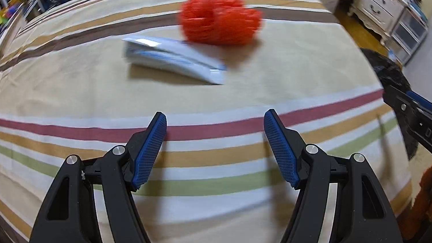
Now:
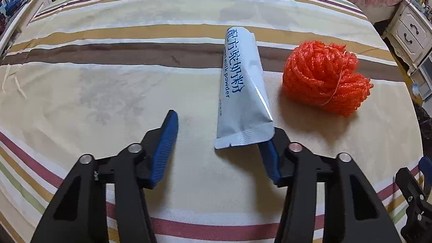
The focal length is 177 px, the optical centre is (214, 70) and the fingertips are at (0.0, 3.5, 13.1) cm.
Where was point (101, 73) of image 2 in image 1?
[74, 50]
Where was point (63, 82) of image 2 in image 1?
[47, 64]
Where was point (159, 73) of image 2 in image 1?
[111, 39]
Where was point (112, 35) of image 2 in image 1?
[82, 27]
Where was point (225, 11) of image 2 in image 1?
out of view
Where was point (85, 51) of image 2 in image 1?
[62, 42]
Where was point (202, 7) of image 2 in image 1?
out of view
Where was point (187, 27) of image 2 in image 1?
[132, 11]
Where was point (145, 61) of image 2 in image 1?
[104, 36]
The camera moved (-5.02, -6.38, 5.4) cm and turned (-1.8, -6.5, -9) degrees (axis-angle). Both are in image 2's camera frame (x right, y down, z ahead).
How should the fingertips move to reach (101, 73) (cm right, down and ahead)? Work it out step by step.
Match in image 1: (74, 50)
Lens distortion: too large to triangulate
Depth ≈ 14.6 cm
Right of the camera ≈ -11.1 cm
Down from the camera ≈ 0.3 cm
Offset = (right, down, depth) - fingertips = (-11.1, 0.3, 14.6) - (0.0, 3.5, 13.1) = (-11.1, -3.2, 1.5) cm
If I closed now, would that point be between the fingertips? no
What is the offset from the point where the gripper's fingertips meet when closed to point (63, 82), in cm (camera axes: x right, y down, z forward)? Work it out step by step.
Match in image 1: (47, 64)
Lens distortion: too large to triangulate
Depth ≈ 13.8 cm
Right of the camera ≈ -16.4 cm
Down from the camera ≈ 1.3 cm
Offset = (right, down, depth) - fingertips = (-16.4, 1.3, 13.8) - (0.0, 3.5, 13.1) = (-16.4, -2.2, 0.7) cm
If I closed now, would that point be between the fingertips? no
